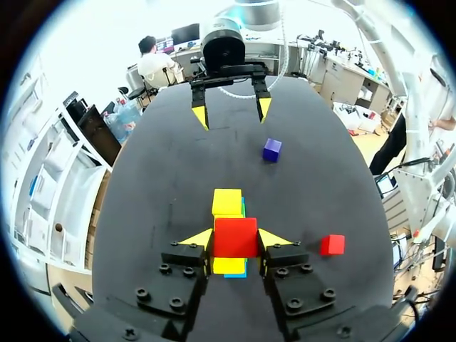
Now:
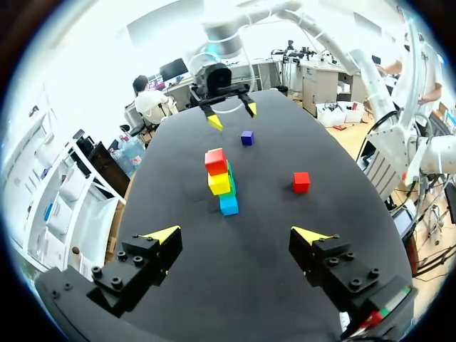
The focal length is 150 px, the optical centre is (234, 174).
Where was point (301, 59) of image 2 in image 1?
[328, 52]
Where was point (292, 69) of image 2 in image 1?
[316, 59]
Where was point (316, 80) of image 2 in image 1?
[340, 77]
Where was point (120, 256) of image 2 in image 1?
on the gripper
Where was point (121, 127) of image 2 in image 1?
[119, 89]
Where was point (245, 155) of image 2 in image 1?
[265, 178]
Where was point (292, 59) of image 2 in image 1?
[319, 49]
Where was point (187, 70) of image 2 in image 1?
[199, 37]
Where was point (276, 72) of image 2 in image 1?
[297, 57]
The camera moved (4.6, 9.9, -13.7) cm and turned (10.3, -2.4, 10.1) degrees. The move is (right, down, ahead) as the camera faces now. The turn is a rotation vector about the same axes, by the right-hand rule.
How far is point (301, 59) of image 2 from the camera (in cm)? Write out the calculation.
Match in image 1: (328, 52)
Lens distortion: too large to triangulate
Depth: about 155.4 cm
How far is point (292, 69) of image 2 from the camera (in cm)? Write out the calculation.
Match in image 1: (316, 59)
Lens distortion: too large to triangulate
Depth: about 198.6 cm
